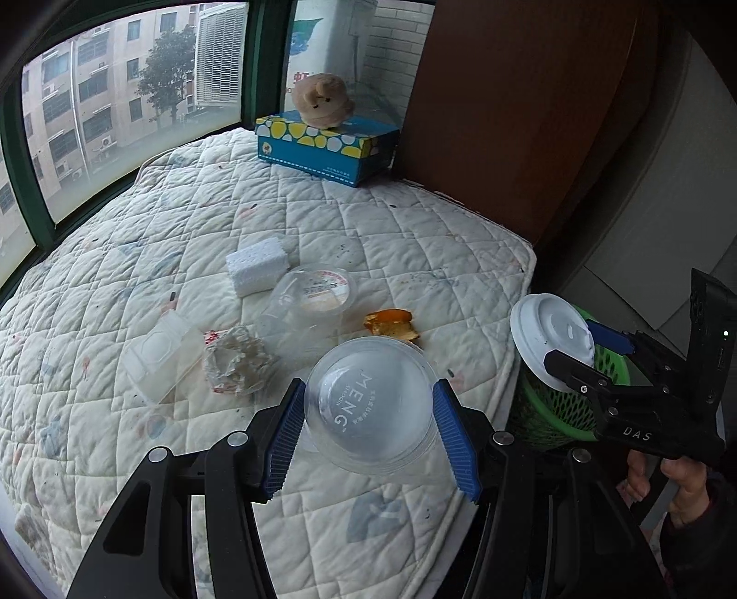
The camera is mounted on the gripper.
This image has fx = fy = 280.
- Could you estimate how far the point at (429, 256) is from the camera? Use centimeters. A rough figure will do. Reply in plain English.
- The point at (429, 256) has a depth from the camera of 35 cm.
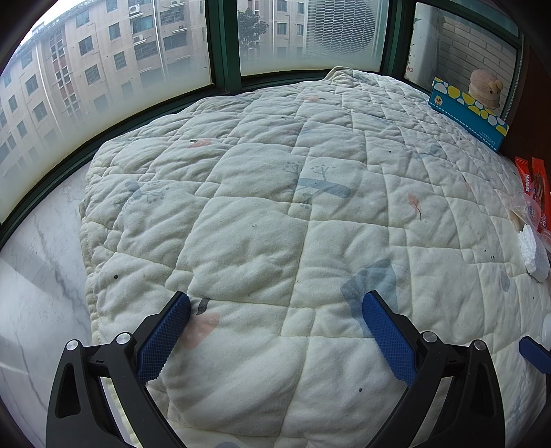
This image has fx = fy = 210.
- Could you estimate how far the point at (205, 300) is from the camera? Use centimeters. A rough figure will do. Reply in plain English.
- The point at (205, 300) has a depth from the camera of 11 cm.
